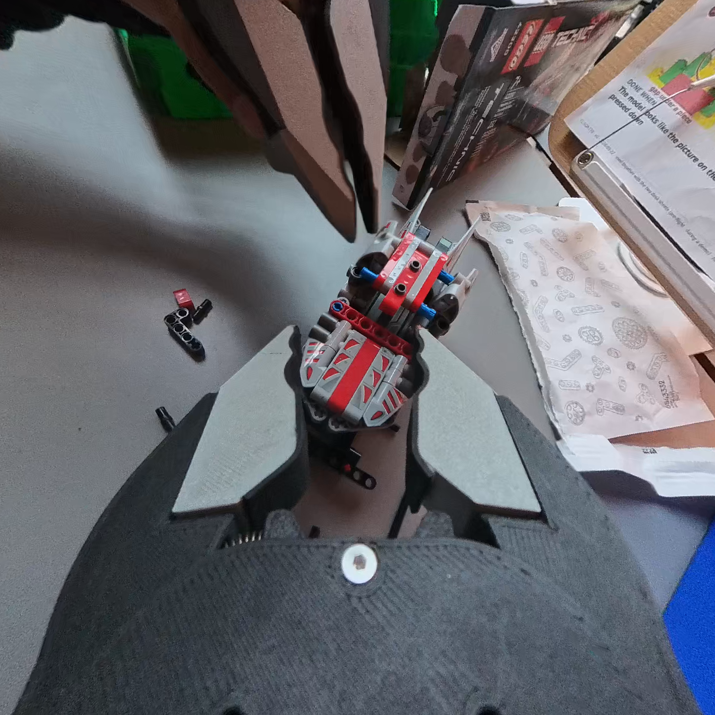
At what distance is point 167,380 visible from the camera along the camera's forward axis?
181mm

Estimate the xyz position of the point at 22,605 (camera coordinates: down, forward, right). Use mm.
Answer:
(107, 129, -144)

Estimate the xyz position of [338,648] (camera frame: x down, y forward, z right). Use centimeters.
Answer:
(4.0, 4.1, -0.3)

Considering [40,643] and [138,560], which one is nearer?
[138,560]

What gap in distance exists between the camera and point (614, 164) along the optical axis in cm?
26.9

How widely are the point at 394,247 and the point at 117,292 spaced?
0.18m

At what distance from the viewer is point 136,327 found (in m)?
0.19

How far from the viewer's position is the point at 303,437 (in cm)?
7.8

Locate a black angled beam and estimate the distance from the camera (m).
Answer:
(184, 329), 0.188 m

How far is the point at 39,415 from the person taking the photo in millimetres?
158

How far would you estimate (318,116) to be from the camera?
134mm

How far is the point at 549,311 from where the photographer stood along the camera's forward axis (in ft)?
0.89

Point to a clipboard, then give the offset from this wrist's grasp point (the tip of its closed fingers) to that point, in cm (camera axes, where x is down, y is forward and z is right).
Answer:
(657, 116), offset (-18.9, 10.0, 25.4)

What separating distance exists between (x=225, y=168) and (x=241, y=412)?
26.7 cm

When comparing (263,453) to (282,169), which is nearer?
(263,453)

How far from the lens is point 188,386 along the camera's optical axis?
7.18 inches

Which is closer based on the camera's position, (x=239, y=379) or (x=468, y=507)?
(x=468, y=507)

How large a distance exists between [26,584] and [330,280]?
231mm

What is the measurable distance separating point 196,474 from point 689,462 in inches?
13.66
